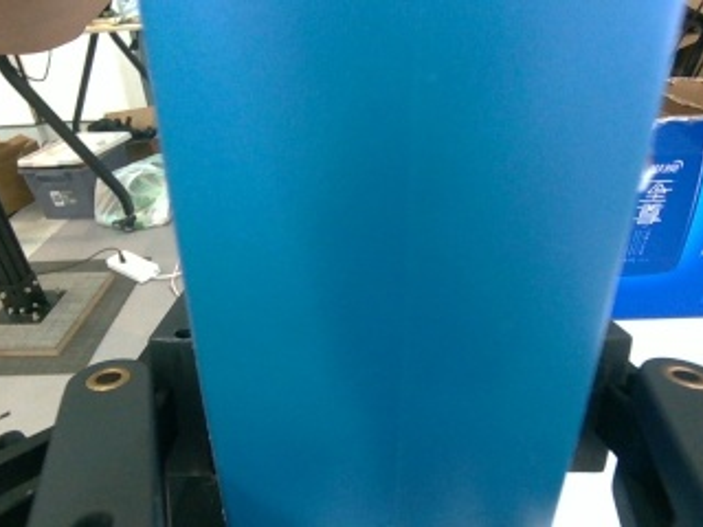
<question>How far away from the viewer does the surface at (286, 178) sit in inches?</question>
<answer>1.9 inches.</answer>
<question>Which is further off, the surface at (40, 240) or the surface at (657, 449)?</question>
<answer>The surface at (40, 240).</answer>
<question>Depth estimate for the surface at (293, 409), please. (in inches)</question>
<answer>2.5 inches.</answer>
<question>How far back from the lens is the surface at (460, 413) in inches?</question>
<answer>2.5 inches.</answer>
